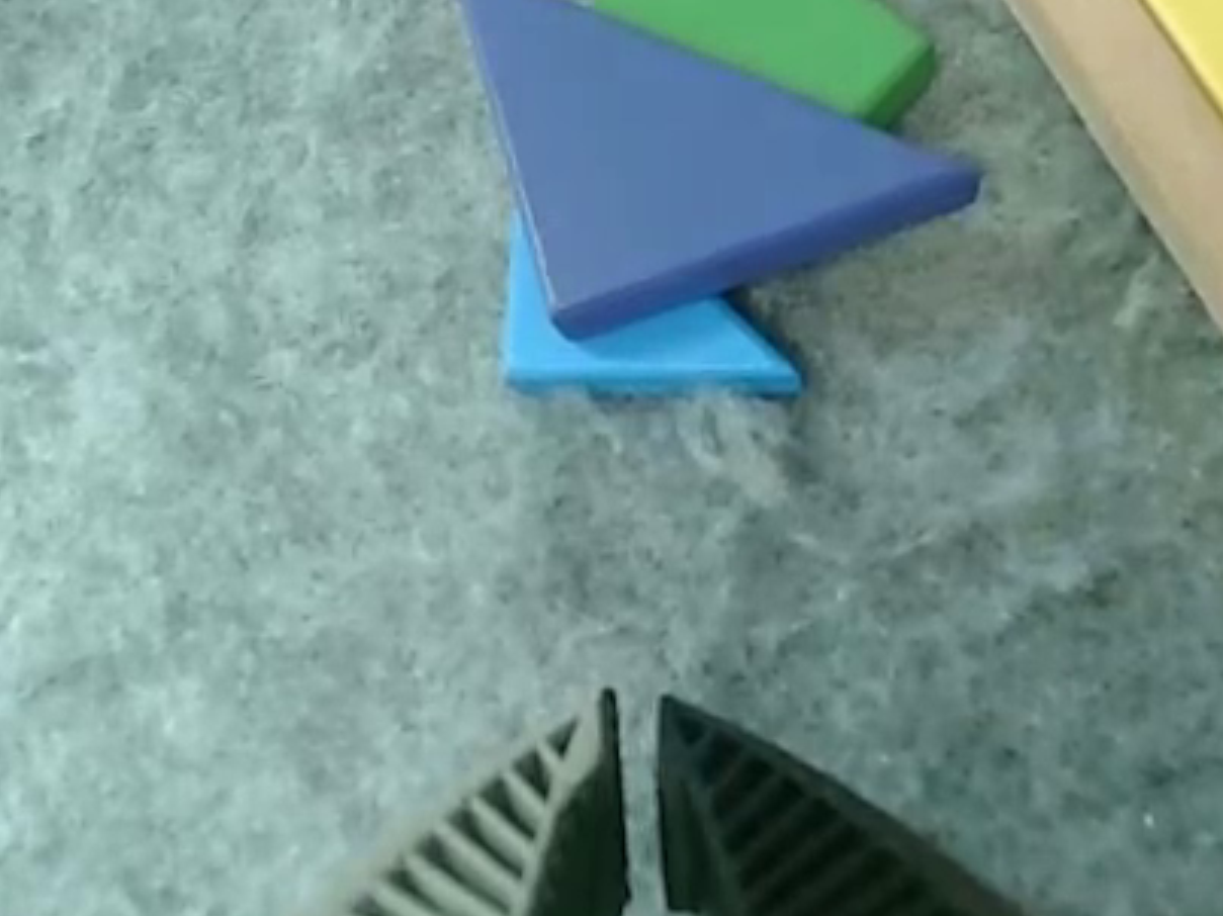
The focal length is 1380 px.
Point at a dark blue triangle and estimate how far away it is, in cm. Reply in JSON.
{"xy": [678, 168], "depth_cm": 14.2}
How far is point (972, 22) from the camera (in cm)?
15.8
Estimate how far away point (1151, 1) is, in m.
0.149
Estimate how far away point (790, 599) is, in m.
0.149
